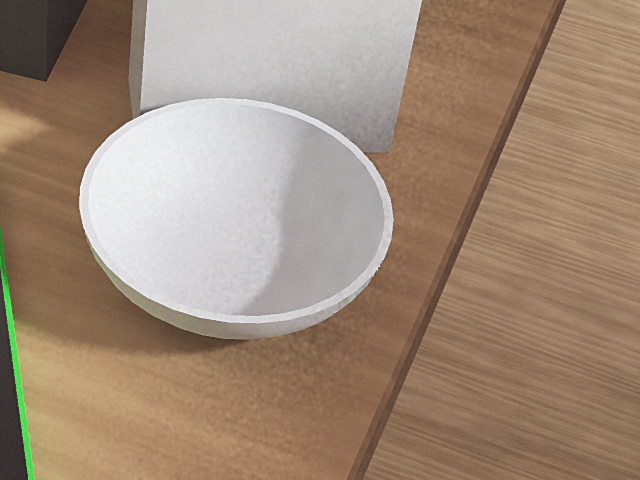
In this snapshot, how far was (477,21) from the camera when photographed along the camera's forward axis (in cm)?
72.3

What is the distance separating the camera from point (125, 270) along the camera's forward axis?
23.18 inches

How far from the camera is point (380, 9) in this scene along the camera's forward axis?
0.608m

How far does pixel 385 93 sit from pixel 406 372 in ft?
0.335

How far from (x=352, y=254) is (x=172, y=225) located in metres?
0.065

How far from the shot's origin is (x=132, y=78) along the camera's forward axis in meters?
0.653

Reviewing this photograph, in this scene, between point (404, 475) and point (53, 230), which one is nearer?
point (53, 230)

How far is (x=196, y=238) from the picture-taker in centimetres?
61.3

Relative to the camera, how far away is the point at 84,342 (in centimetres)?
57.9

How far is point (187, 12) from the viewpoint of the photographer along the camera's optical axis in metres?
0.596

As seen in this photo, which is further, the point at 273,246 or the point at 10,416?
the point at 273,246

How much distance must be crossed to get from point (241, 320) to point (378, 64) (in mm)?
124

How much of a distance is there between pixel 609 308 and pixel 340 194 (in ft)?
3.010

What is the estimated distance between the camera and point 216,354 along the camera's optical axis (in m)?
0.583

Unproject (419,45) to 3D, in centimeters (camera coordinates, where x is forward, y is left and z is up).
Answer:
(70.7, -4.0, 7.8)

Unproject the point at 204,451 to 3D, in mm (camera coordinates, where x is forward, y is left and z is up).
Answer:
(555, 37, -67)

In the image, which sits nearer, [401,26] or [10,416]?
[10,416]

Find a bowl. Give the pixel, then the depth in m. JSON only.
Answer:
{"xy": [235, 217], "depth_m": 0.622}
